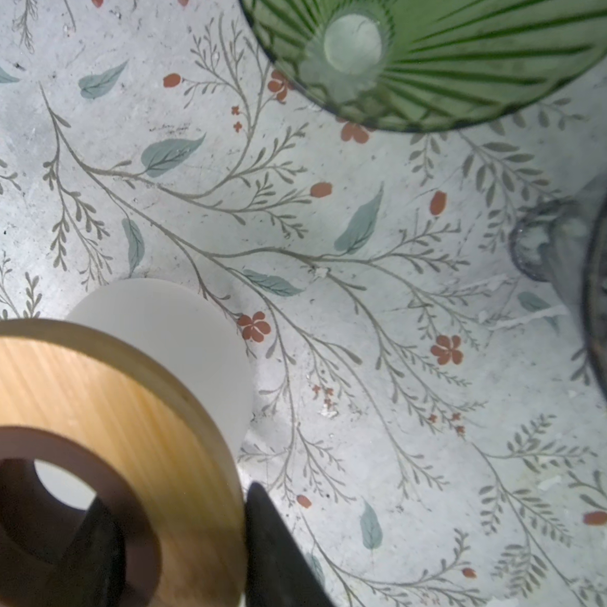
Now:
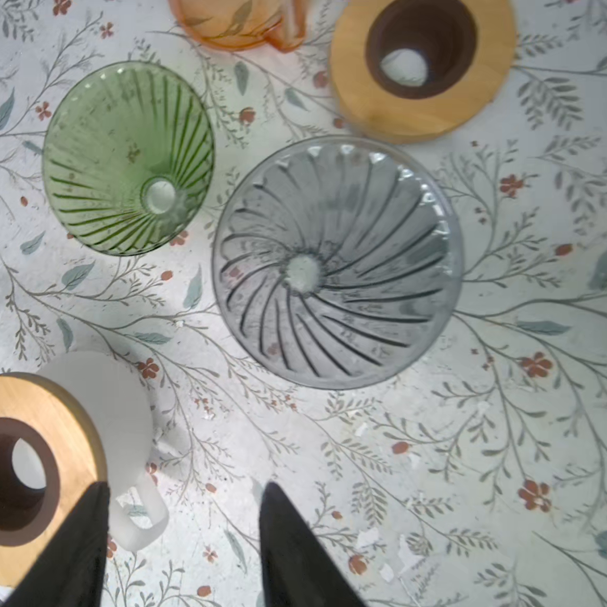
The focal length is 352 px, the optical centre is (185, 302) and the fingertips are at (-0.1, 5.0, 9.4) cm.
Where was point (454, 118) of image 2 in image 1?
out of view
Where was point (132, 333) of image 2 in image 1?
[241, 269]
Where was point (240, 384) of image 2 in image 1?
[389, 382]
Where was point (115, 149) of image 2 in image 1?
out of view
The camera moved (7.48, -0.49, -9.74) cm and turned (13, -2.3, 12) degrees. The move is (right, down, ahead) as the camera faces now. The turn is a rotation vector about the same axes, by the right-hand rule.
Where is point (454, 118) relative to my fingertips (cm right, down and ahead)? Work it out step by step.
In image 1: out of view, so can't triangulate
Estimated depth: about 20.2 cm
Right of the camera: about 15.6 cm
Down from the camera: about -9.9 cm
From the fingertips = (right, down, depth) - fingertips = (15.6, -9.9, 20.2) - (-0.1, 5.0, 9.4) = (15.7, -14.9, 10.8) cm
Between the fingers? no
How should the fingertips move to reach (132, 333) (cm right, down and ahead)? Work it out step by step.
In image 1: (241, 269)
Lens distortion: small
Corrected for the turn = (241, 269) rotated by (-13, 2.3, -12) degrees = (256, 336)
Parallax in x = 256 - 132 = 124 px
Pixels from centre = 256 - 185 = 71 px
Depth = (focal length * move right - pixels from centre * move ahead) / parallax = (352 * 7.48 - 71 * (-9.74)) / 124 = (2632.96 - (-691.54)) / 124 = 3324.5 / 124 = 26.8 cm
Right of the camera: about -4.0 cm
Down from the camera: about 2.2 cm
From the fingertips = (right, down, depth) - fingertips = (-4.0, 2.2, 26.8) - (-0.1, 5.0, 9.4) = (-3.9, -2.8, 17.4) cm
Between the fingers? no
